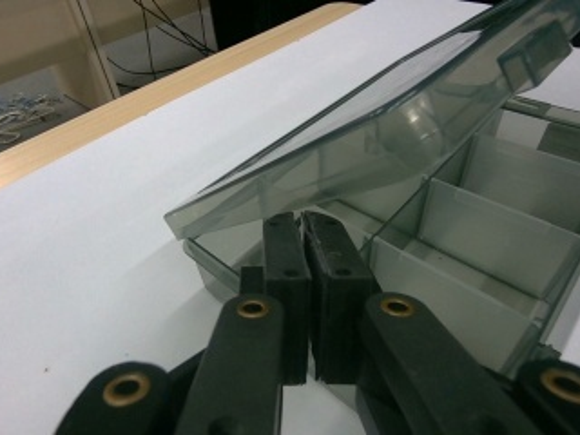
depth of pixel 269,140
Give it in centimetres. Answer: 29.2 cm, roughly.
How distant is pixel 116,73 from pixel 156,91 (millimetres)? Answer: About 1767 mm.
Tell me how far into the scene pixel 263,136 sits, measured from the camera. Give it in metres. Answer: Around 0.295 m.
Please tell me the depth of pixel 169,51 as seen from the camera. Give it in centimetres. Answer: 187.4 cm or so.
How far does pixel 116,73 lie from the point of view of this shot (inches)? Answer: It's 75.3 in away.
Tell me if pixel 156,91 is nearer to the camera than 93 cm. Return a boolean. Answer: true
